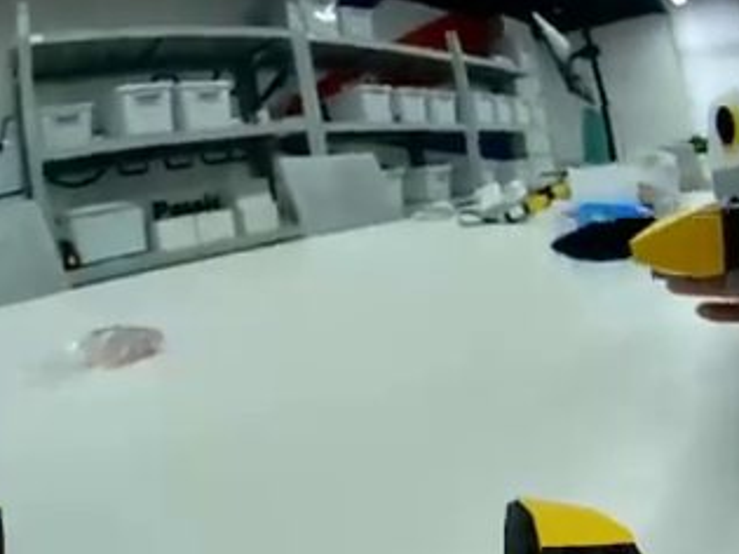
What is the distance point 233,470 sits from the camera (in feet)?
0.71

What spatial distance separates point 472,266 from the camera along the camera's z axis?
0.69m

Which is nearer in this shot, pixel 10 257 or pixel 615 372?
pixel 615 372

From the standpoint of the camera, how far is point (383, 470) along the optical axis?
210 mm

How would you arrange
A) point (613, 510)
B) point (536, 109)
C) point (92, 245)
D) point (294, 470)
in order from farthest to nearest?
point (536, 109) → point (92, 245) → point (294, 470) → point (613, 510)

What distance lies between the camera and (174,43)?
2477mm

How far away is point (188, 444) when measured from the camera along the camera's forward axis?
0.802 feet

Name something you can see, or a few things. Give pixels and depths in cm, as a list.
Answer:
- white table (383, 435): 24.3 cm
- resealable bag (118, 350): 41.5 cm

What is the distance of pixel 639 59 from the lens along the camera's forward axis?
474.1cm

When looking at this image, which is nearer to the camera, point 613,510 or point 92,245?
point 613,510

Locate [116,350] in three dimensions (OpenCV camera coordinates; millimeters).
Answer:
(-233, 69, 415)

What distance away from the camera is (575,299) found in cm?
45.1

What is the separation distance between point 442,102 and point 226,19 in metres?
1.78

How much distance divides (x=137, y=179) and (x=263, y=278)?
266.2 centimetres

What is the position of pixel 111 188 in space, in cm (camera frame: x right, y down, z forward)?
(-164.5, -59.4, 286.8)

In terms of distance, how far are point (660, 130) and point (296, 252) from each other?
523.1 cm

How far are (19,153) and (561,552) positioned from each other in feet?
10.71

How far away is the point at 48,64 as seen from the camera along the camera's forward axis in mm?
2154
